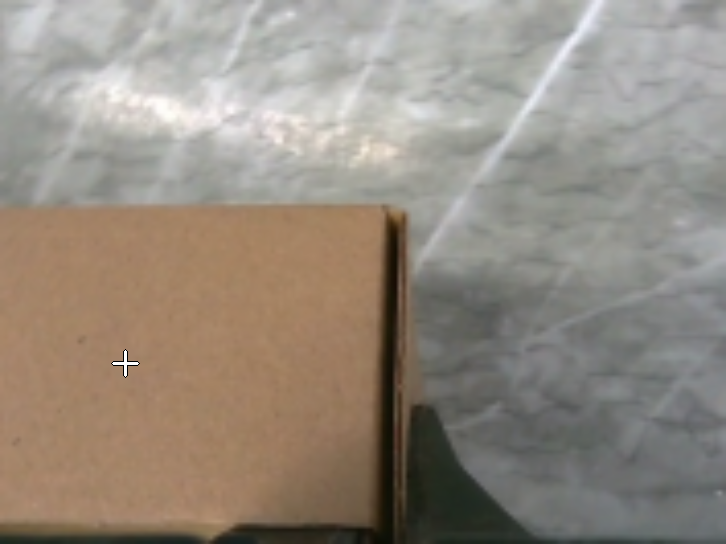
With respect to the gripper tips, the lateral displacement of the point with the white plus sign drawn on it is 3.9 centimeters to the left.
